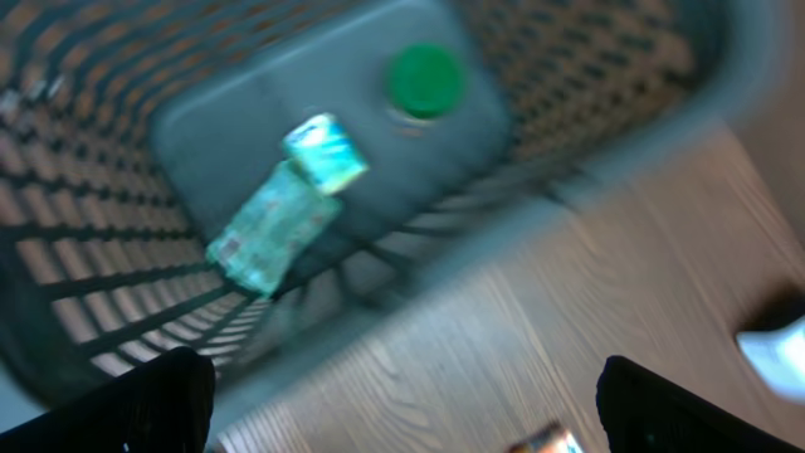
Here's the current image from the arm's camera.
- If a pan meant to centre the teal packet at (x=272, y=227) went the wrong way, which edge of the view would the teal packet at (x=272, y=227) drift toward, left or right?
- Left.
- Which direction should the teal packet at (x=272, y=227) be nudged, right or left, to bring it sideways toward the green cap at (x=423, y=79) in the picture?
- Right.
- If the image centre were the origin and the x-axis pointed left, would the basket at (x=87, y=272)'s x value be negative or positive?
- Positive.
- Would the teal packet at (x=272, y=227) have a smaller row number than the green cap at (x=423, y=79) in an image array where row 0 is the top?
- No.
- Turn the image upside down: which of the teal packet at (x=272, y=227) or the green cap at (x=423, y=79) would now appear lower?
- The green cap.
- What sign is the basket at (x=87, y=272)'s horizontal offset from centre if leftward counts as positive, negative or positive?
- Positive.
